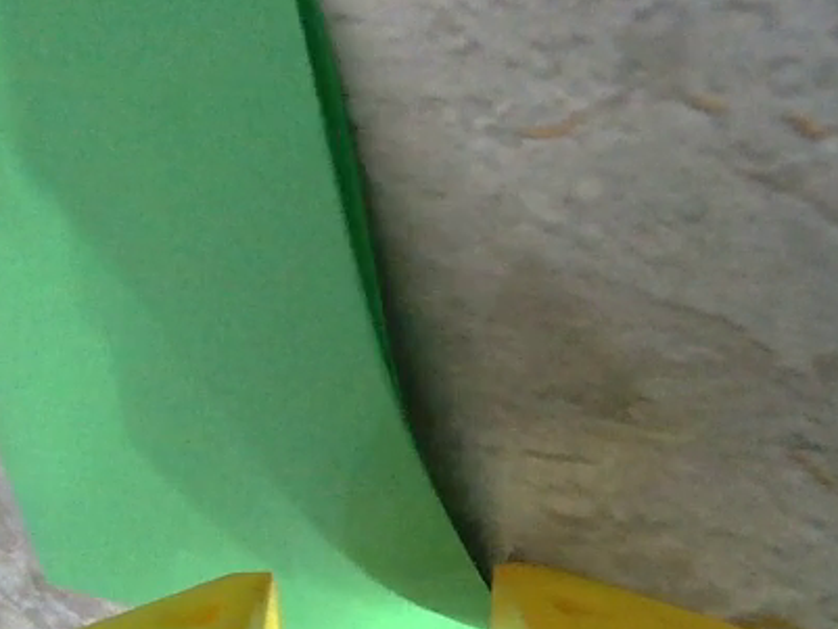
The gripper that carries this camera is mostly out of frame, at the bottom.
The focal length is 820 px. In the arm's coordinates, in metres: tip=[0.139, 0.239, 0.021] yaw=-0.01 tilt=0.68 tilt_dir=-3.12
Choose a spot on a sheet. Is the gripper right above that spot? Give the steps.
Sheet: at (126, 172)
Where the gripper would land: (420, 572)
Offset right in the picture ≈ -0.044 m
Offset up in the picture ≈ 0.042 m
Picture right, in the arm's axes = (cos(yaw), sin(yaw)) = (cos(-0.01), sin(-0.01)) = (1.000, -0.010)
Picture up, in the arm's axes = (-sin(yaw), cos(yaw)) = (0.010, 1.000)
Move = offset right × picture right + offset up × picture up = -0.044 × (1.000, -0.010) + 0.042 × (0.010, 1.000) = (-0.044, 0.042) m
Target = tip + move = (0.139, 0.239) + (-0.044, 0.042) = (0.095, 0.281) m
Length of the move = √((-0.044)² + 0.042²) = 0.061 m
Lined up (within 0.02 m)? 0.061 ≥ 0.02, so no
